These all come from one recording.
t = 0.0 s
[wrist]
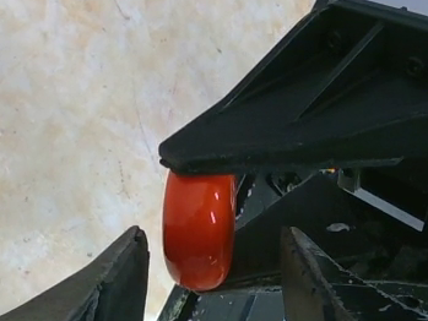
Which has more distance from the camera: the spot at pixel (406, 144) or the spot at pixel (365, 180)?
the spot at pixel (365, 180)
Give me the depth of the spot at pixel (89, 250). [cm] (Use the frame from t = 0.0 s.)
36.5 centimeters
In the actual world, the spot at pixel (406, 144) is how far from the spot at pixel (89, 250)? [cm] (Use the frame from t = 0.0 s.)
28.9 centimeters
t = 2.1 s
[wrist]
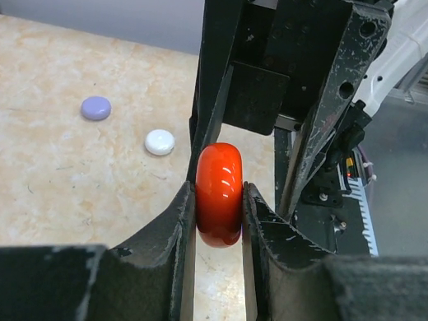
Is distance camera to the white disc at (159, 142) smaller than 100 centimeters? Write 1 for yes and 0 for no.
1
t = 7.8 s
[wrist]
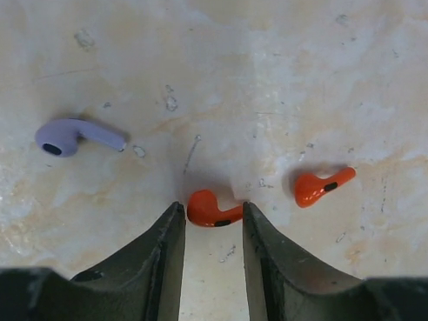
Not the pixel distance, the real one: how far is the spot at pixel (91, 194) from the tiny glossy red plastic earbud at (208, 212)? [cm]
5.1 centimeters
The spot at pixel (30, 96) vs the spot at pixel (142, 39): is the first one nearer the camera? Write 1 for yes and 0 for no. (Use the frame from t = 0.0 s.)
1
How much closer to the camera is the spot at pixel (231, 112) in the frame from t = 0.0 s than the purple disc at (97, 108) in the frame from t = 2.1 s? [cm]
40.8 centimeters
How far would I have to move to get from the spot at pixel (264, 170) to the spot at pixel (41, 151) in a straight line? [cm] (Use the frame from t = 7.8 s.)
9.5 centimeters
